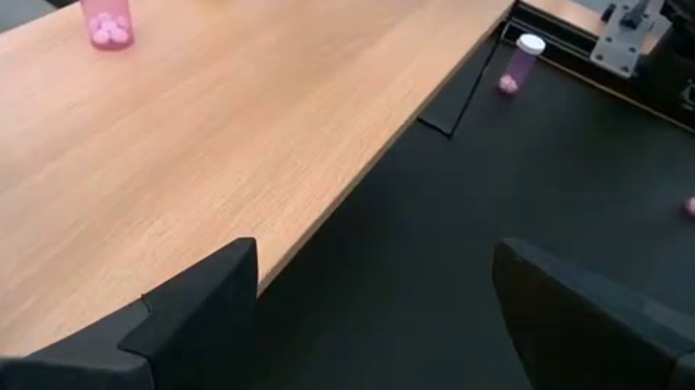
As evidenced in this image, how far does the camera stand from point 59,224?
17.8cm

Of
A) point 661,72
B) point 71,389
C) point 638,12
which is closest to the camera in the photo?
point 71,389

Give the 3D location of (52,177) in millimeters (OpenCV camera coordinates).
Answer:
(-122, -7, 190)

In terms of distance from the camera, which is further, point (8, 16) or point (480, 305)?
point (8, 16)

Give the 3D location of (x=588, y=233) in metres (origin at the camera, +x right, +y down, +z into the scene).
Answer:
(0.212, 0.034, 0.429)

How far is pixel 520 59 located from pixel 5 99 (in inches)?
18.08

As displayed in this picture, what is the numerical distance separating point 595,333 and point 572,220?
39.6 cm

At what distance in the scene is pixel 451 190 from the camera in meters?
0.43

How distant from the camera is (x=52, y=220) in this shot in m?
0.18

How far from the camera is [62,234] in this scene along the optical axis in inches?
6.91

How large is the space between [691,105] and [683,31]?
8.8 centimetres

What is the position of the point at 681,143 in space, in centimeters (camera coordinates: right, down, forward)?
(36.8, -5.7, 53.6)

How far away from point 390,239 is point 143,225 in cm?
23.2

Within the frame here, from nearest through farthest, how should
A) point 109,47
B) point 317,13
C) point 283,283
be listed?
point 109,47
point 317,13
point 283,283

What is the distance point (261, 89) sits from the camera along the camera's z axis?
9.77 inches

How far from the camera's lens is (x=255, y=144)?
0.730 ft

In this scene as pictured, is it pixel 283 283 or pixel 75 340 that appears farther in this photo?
pixel 283 283

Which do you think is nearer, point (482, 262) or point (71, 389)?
point (71, 389)

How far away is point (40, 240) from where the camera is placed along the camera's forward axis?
0.17 meters

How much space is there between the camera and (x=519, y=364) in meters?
0.34

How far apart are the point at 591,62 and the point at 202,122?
51.4cm

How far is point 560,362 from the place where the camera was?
0.08 m

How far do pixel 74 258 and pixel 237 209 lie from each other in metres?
0.06
